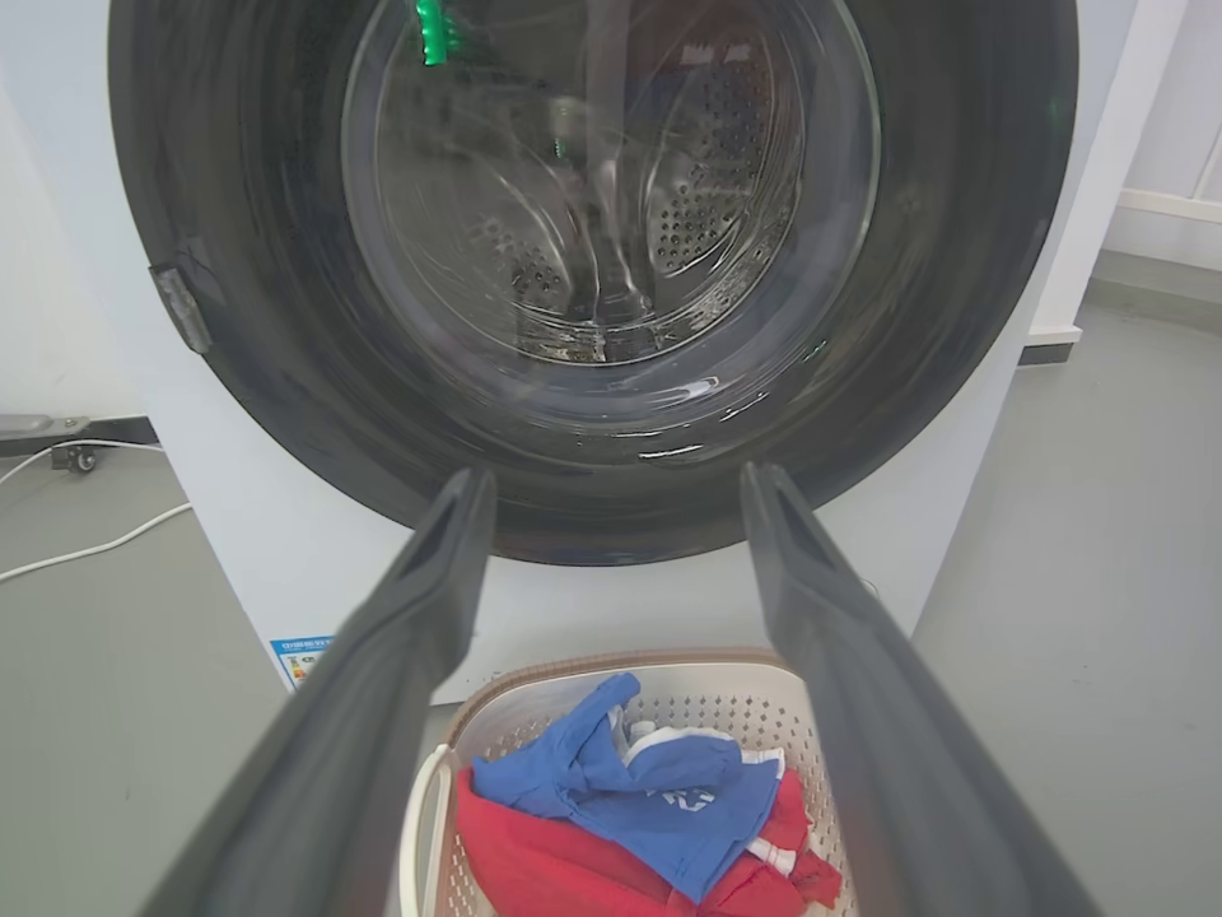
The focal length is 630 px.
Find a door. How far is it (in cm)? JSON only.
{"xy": [256, 320], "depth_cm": 34.0}
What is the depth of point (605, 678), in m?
0.489
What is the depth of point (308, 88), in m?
0.310
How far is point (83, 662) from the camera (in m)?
0.673
